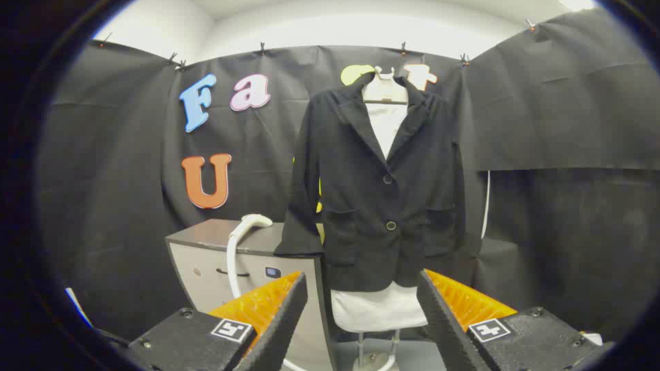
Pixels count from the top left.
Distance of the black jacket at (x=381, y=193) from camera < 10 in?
No.
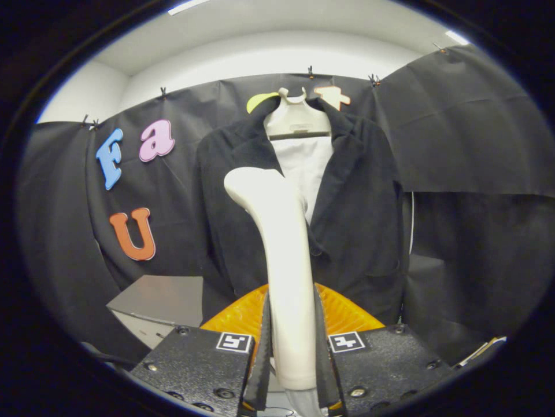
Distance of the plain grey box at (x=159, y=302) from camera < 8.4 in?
No.
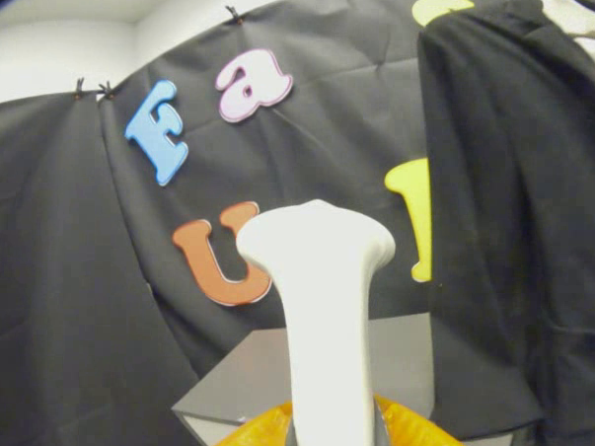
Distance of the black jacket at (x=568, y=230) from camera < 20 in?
Yes.
